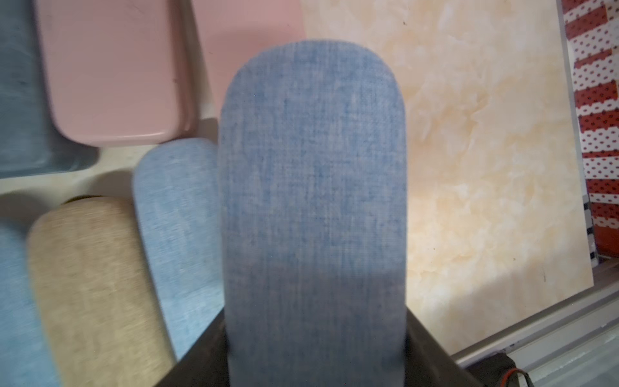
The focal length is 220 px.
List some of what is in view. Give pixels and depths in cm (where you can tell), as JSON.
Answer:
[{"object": "paler blue fabric case", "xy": [174, 234], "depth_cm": 13.9}, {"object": "tan coarse-weave oval case", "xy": [90, 285], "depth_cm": 13.3}, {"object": "denim-blue woven-fabric glasses case", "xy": [313, 187]}, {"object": "smooth pink rounded-rectangle case", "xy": [114, 70], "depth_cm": 13.9}]

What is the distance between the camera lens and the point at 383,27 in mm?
198

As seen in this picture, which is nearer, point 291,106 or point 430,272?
point 291,106

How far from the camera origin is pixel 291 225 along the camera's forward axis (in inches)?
2.49

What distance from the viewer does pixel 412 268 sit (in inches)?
8.21

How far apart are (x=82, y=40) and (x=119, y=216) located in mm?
105

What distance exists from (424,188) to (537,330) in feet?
0.65

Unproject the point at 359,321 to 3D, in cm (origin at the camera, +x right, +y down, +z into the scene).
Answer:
(1.5, 3.6, 6.5)

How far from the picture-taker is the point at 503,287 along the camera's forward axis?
22.6cm

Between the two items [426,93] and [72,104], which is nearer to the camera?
[72,104]

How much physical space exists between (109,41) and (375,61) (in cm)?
17.3

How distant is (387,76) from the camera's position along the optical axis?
0.07 meters

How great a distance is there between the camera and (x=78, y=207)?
133mm

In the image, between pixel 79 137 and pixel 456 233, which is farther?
pixel 456 233

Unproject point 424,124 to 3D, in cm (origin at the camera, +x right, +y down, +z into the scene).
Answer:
(10.8, -5.9, 20.7)

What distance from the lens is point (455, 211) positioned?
0.21m

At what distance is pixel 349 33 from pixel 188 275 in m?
0.22

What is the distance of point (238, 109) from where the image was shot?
0.06 metres
